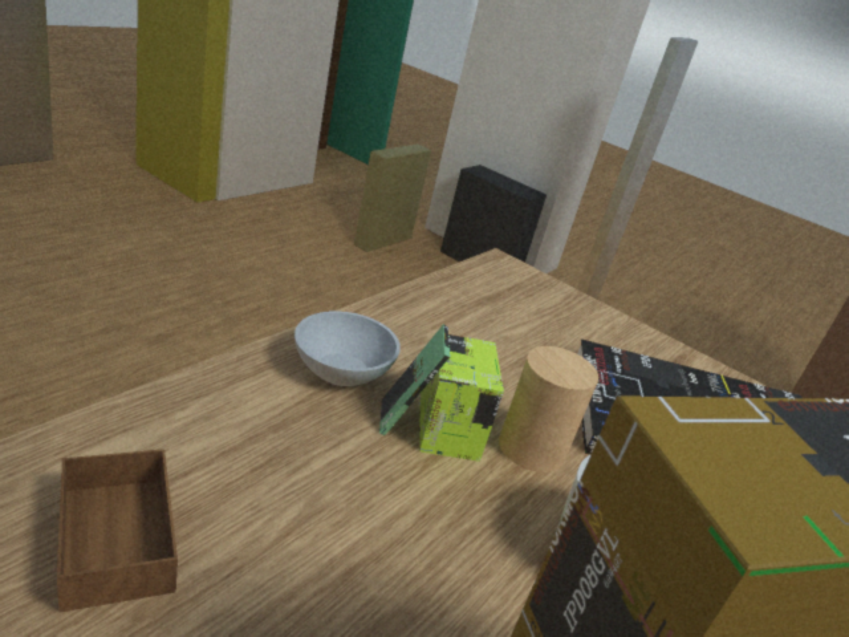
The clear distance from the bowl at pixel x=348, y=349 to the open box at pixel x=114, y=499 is 149 mm.
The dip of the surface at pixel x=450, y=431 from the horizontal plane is 90°.
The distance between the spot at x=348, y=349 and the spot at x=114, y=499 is 251 mm.
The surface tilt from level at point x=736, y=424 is 0°.
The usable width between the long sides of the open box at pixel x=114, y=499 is 57 mm.
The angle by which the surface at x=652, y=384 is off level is 0°.
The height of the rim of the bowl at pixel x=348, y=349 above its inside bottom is 31 mm.
